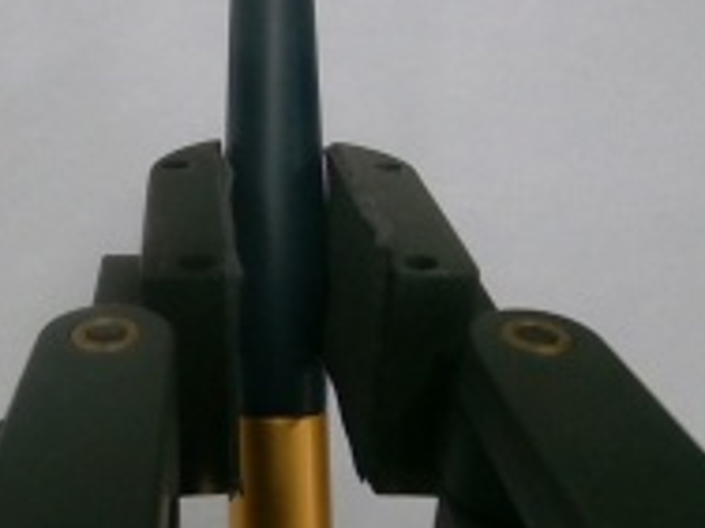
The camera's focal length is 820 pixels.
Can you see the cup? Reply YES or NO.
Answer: NO
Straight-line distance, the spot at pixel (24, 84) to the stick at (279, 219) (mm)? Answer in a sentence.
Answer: The distance of the spot at pixel (24, 84) from the stick at (279, 219) is about 116 mm.
